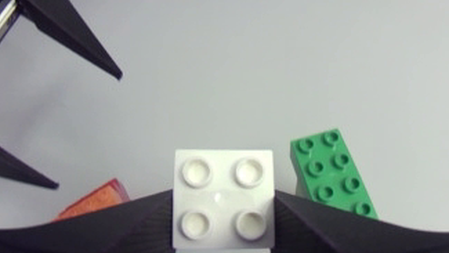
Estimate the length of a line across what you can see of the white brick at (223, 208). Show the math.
Real size ~ 3.1 cm
Edge pixels: (223, 150), (223, 248)
Size in pixels = 248 - 150 = 98 px
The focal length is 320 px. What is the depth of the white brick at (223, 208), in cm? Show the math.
Depth = focal length * real size / size in pixels = 320 * 3.1 / 98 = 10.1 cm
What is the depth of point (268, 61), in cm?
37.3
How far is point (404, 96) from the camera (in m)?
0.315
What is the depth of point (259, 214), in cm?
9.3
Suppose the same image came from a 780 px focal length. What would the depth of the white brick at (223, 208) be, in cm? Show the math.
Depth = focal length * real size / size in pixels = 780 * 3.1 / 98 = 24.7 cm
